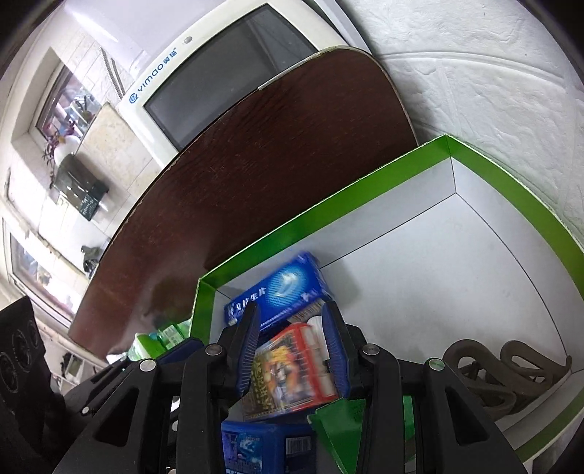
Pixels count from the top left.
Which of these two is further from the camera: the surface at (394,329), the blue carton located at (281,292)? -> the blue carton located at (281,292)
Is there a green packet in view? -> yes
